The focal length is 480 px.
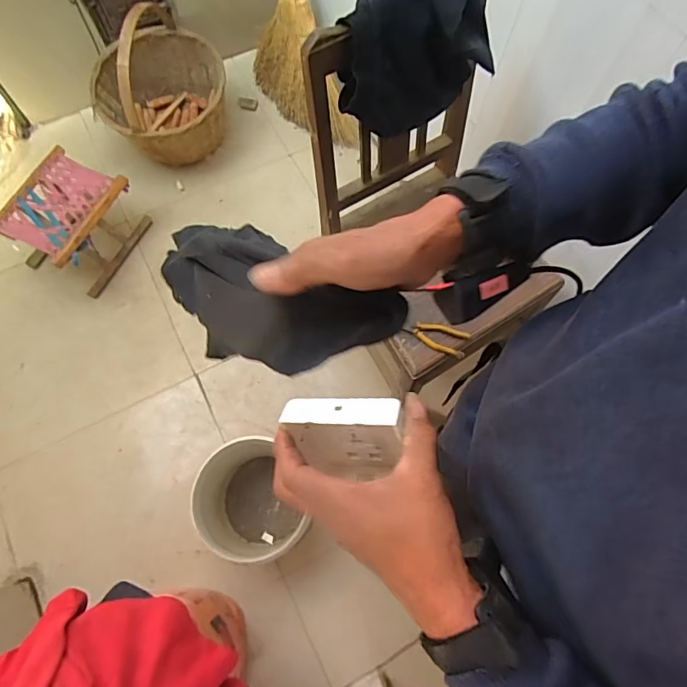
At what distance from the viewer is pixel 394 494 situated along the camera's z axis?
0.317 m

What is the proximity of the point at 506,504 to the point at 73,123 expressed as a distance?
81.59 inches

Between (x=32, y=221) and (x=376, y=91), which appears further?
(x=32, y=221)

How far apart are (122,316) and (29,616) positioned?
82.3 cm

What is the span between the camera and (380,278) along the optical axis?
0.309 m

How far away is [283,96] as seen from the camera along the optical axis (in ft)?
5.920

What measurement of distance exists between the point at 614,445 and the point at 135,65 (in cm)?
192.2

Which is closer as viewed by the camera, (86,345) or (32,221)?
(32,221)

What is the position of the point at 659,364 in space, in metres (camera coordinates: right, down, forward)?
(0.154, 0.010, 0.239)

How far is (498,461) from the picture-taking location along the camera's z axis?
338 millimetres

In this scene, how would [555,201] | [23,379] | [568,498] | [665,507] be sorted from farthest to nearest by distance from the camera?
[23,379] → [555,201] → [568,498] → [665,507]

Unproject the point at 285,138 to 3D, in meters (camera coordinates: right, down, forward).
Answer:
(-0.218, -0.771, 1.787)

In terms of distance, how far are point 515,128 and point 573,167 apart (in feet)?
2.829

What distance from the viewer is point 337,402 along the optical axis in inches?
13.61

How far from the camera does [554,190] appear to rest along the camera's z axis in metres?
0.324

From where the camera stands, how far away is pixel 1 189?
166.4cm

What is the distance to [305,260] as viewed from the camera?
30.4 cm

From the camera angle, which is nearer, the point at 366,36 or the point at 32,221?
the point at 366,36

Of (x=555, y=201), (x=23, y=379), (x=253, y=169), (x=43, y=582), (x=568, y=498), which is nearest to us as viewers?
(x=568, y=498)

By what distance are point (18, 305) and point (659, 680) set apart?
1761 mm

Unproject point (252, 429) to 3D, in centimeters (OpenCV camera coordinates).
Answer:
(-26.8, 24.9, 141.2)

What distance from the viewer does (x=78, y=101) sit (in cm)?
176.5

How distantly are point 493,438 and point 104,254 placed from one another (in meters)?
1.542
